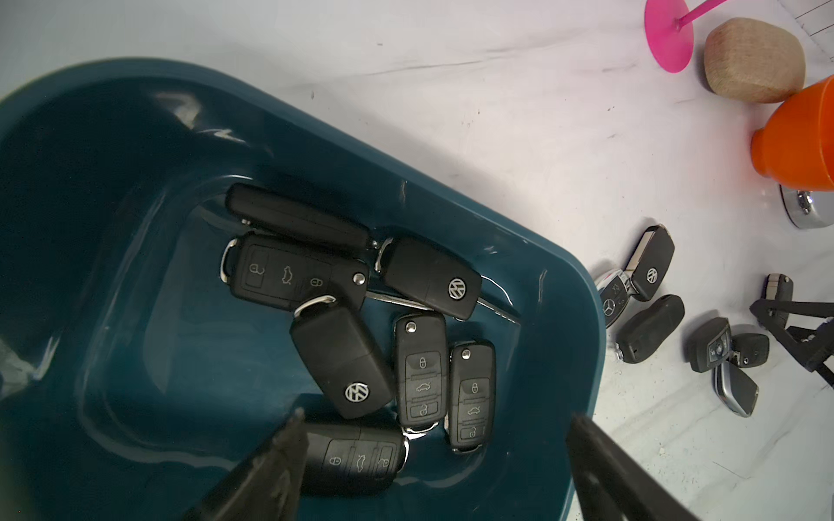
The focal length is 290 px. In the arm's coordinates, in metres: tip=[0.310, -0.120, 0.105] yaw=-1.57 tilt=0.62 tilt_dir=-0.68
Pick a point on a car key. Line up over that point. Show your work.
Car key: at (334, 342)
Going straight down, the gripper lands at: (382, 366)
Offset right in the picture ≈ -0.024 m
Offset up in the picture ≈ 0.015 m
Picture right, in the arm's axes = (cos(yaw), sin(yaw)) = (cos(-1.57), sin(-1.57)) = (0.001, -1.000)
Picture up, in the arm's axes = (-sin(yaw), cos(yaw)) = (1.000, 0.001)
Move = offset right × picture right + offset up × picture up = -0.024 × (0.001, -1.000) + 0.015 × (1.000, 0.001) = (0.015, 0.024) m
New position = tip + move = (0.310, -0.120) + (0.015, 0.024) = (0.325, -0.096) m
Length of the move = √(0.015² + 0.024²) = 0.028 m
Already lined up (within 0.02 m)? 0.028 ≥ 0.02, so no
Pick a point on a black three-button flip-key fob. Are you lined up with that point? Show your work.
Black three-button flip-key fob: at (421, 350)
Going straight down, the gripper lands at: (382, 366)
Offset right in the picture ≈ 0.025 m
Offset up in the picture ≈ 0.004 m
Picture right, in the arm's axes = (cos(yaw), sin(yaw)) = (cos(-1.57), sin(-1.57)) = (0.001, -1.000)
Picture up, in the arm's axes = (-sin(yaw), cos(yaw)) = (1.000, 0.001)
Move = offset right × picture right + offset up × picture up = 0.025 × (0.001, -1.000) + 0.004 × (1.000, 0.001) = (0.004, -0.025) m
New position = tip + move = (0.310, -0.120) + (0.004, -0.025) = (0.314, -0.145) m
Length of the move = √(0.004² + (-0.025)²) = 0.025 m
Lined up (within 0.02 m)? 0.025 ≥ 0.02, so no
